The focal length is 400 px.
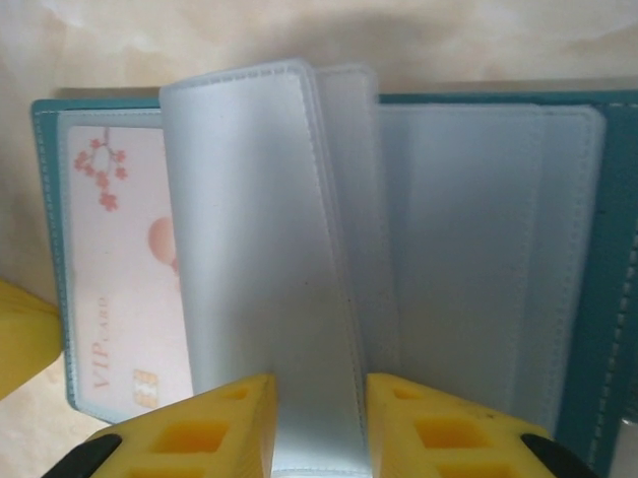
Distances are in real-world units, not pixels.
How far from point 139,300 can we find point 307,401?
0.188ft

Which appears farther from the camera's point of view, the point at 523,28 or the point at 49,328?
the point at 49,328

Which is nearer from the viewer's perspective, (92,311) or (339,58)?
(339,58)

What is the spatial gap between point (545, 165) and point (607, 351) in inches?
1.56

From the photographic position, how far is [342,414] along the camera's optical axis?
9.3 cm

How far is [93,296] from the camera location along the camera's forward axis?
12.1 cm

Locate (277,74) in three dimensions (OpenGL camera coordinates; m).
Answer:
(-0.008, 0.033, -0.080)

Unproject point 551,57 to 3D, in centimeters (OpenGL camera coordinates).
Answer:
(4.5, 3.5, -7.6)

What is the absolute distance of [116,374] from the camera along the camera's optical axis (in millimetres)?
123

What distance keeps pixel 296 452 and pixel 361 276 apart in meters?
0.048

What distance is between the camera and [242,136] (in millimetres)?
84

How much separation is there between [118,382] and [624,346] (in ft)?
0.437

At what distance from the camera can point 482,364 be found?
0.088 meters

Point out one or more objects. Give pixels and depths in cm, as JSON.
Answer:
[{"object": "holder", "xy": [614, 298], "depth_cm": 7.8}, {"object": "translucent sleeve leaf", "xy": [258, 248], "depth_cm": 8.9}]

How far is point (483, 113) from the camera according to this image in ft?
0.261

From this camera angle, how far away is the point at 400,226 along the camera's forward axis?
0.291ft

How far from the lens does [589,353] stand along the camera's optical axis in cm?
8.1

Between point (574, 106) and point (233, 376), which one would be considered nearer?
point (574, 106)
